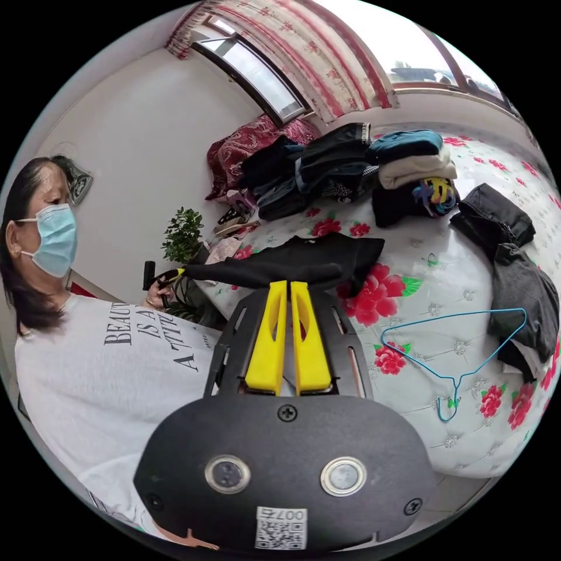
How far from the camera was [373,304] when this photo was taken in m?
0.412

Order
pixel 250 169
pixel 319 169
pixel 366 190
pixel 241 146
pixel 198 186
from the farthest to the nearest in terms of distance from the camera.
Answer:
pixel 198 186
pixel 241 146
pixel 250 169
pixel 366 190
pixel 319 169

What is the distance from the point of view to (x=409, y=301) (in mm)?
354

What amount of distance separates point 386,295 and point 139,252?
1.780 meters

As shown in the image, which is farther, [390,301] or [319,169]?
[319,169]

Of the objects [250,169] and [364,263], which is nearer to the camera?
[364,263]

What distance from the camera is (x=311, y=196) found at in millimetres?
796

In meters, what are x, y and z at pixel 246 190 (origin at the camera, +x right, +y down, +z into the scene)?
(-0.276, -0.754, 1.137)

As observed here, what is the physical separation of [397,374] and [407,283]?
9.57 inches

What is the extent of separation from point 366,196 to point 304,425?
84.0cm

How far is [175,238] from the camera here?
1.001 meters

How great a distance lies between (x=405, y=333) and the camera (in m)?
0.327

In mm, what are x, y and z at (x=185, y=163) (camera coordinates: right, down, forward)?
(-900, -1156, 1120)

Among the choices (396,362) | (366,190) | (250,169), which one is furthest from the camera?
(250,169)

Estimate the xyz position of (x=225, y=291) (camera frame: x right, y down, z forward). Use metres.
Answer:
(-0.311, 0.023, 0.875)

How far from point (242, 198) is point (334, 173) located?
0.925 metres

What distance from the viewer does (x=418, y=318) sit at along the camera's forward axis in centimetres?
32.2

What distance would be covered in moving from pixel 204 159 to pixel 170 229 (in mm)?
817

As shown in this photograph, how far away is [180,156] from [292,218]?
1.317m

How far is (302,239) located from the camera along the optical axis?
71.1cm

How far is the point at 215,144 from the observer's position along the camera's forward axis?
1.151 m

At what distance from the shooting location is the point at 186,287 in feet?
4.525

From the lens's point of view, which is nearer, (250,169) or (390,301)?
(390,301)
